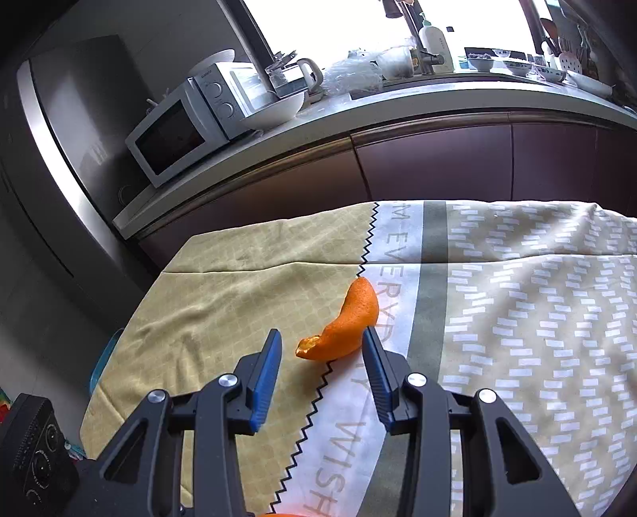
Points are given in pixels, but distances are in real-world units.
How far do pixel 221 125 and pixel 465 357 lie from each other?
73.5 cm

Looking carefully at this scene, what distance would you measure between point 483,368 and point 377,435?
0.073 meters

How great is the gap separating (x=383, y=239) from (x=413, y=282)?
5.5cm

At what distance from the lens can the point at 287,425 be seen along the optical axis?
5.39 inches

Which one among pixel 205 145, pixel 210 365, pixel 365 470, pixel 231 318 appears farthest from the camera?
pixel 205 145

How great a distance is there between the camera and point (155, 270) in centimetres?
72.0

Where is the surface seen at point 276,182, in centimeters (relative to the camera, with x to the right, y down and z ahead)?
(-9.0, -19.0, 46.9)

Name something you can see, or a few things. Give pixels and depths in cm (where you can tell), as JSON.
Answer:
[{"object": "microwave", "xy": [187, 127], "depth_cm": 53.7}, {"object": "fridge", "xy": [60, 159]}, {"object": "blue trash bin", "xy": [104, 358]}, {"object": "kitchen counter", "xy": [398, 100], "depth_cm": 32.5}]

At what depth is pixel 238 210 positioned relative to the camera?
0.525 meters

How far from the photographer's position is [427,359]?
0.134 metres

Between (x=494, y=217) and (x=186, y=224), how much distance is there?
2.120 ft

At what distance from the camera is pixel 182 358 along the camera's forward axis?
0.210 metres

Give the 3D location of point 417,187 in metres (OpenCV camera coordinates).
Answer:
(0.192, -0.176, 0.439)

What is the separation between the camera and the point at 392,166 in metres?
0.418

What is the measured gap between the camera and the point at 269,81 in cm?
69.8

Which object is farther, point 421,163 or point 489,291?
point 421,163

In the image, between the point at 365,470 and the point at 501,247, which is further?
the point at 501,247

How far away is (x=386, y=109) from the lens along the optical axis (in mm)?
341
